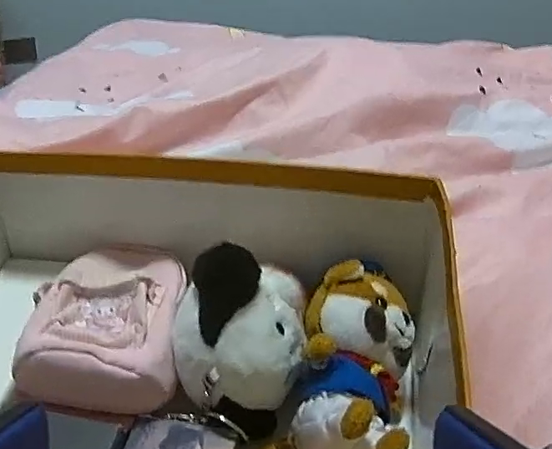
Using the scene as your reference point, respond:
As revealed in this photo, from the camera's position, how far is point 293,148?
624mm

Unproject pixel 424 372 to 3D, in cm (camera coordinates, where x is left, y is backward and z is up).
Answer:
(-8.1, -32.7, -7.9)

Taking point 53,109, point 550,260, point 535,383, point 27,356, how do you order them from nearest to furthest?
point 535,383 < point 27,356 < point 550,260 < point 53,109

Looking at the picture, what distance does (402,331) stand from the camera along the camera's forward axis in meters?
0.344

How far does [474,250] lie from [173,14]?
5.820 feet

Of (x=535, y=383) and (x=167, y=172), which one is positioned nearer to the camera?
(x=535, y=383)

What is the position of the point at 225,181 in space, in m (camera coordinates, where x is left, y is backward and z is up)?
(0.031, -0.380, 0.026)

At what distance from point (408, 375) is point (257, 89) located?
0.395m

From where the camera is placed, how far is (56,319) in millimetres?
342

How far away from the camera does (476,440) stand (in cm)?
11.0

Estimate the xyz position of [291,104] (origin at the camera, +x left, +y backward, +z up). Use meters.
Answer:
(-0.018, -0.667, 0.129)

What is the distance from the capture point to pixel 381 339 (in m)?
0.335

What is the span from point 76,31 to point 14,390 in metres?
1.981

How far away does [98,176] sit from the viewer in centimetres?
39.1

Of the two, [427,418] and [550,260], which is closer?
[427,418]

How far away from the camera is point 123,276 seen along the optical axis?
37.0cm

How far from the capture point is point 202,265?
0.327m

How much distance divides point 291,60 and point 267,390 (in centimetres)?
47.9

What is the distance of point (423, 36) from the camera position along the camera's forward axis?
197.2cm

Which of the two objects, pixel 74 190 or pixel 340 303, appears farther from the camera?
pixel 74 190

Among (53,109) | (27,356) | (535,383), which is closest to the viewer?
(535,383)

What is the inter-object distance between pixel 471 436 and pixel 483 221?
0.441 metres

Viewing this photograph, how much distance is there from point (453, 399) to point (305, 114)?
0.446 meters
